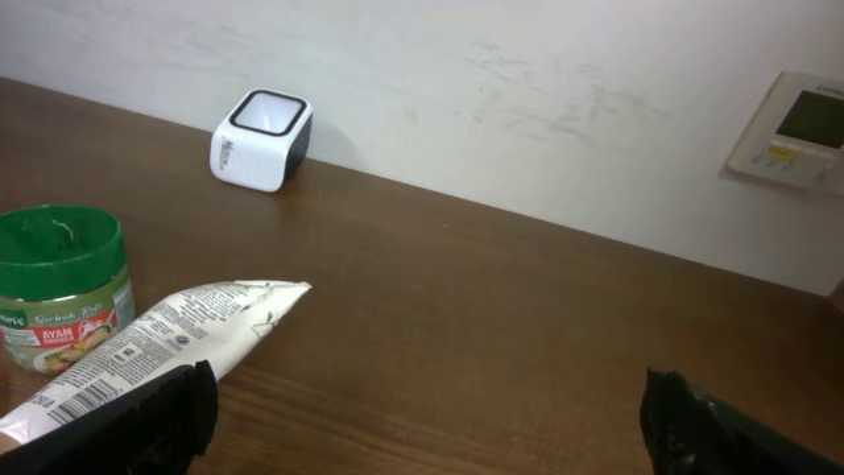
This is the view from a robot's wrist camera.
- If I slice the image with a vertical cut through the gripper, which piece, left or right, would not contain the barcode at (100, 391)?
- right
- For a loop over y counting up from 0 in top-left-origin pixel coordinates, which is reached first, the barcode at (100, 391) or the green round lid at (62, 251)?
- the green round lid
